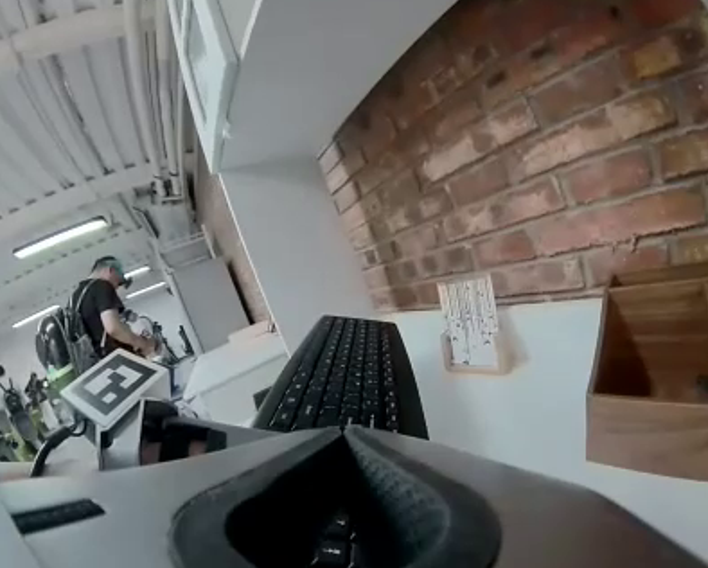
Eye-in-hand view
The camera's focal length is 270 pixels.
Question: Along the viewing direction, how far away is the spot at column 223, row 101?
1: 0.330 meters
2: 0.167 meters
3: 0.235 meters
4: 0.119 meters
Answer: 1

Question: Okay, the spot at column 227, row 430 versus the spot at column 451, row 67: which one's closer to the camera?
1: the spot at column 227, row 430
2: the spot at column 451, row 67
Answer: 1

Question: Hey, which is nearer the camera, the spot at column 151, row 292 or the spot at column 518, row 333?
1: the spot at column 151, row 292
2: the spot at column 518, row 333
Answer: 2

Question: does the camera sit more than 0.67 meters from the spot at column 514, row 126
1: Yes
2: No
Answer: 2

